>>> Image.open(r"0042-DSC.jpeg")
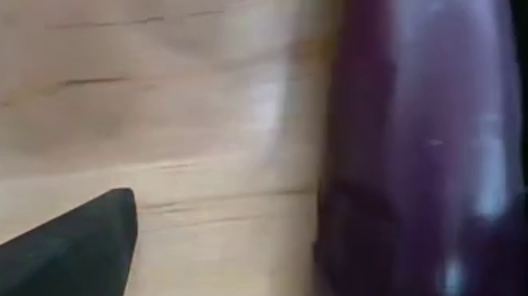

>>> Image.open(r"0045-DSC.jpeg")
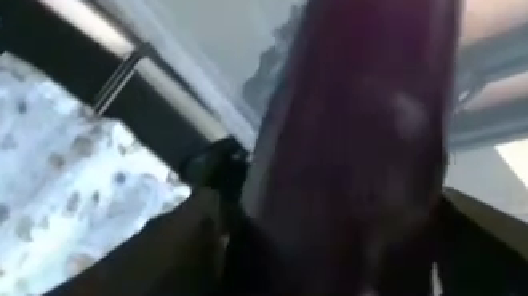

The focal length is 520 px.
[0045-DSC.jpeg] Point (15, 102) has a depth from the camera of 162.3 centimeters.
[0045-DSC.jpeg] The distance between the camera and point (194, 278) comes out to 8.4 centimeters.
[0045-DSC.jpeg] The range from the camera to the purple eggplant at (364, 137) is 8.4 centimeters.
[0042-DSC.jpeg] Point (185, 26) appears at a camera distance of 11.2 centimeters.
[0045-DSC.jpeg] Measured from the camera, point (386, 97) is 8.4 centimeters away.
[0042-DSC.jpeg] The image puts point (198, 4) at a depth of 11.1 centimeters.
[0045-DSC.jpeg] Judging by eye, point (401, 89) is 8.4 centimeters from the camera.
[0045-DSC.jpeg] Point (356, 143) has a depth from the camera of 8.4 centimeters.
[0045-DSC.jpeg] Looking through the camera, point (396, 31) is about 8.4 centimeters away.
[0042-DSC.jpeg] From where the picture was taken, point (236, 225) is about 12.0 centimeters away.
